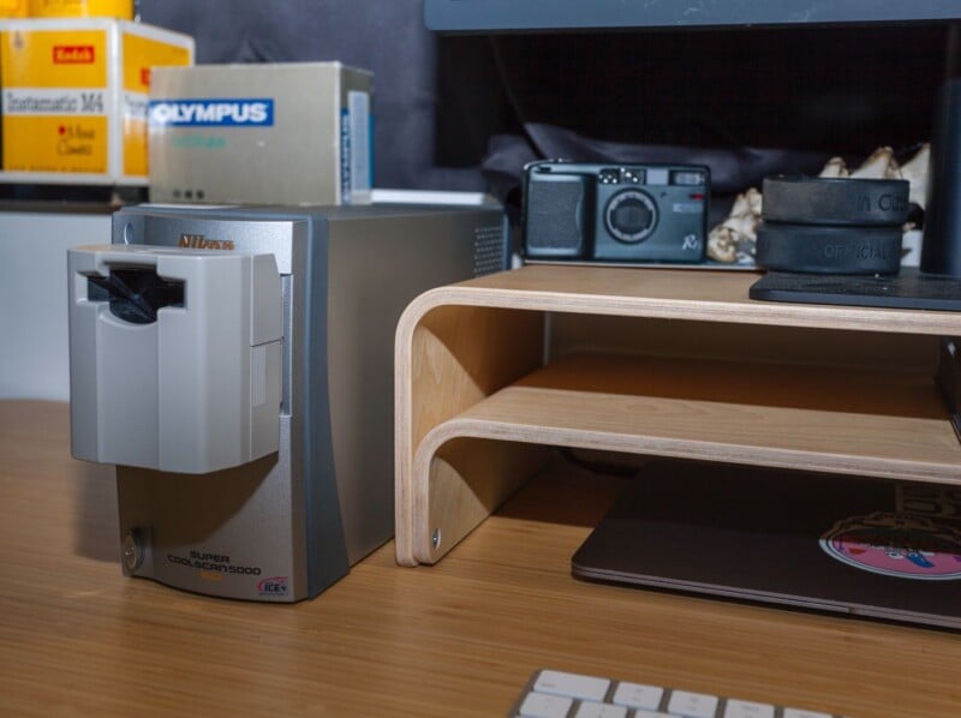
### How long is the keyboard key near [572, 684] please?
Approximately 3.0 centimeters.

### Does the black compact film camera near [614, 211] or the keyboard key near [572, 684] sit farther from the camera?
The black compact film camera.

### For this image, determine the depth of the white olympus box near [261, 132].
Approximately 103.8 centimeters.

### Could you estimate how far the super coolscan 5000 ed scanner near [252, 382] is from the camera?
Approximately 74.3 centimeters.

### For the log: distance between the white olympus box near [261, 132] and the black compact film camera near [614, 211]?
Approximately 23.3 centimeters.

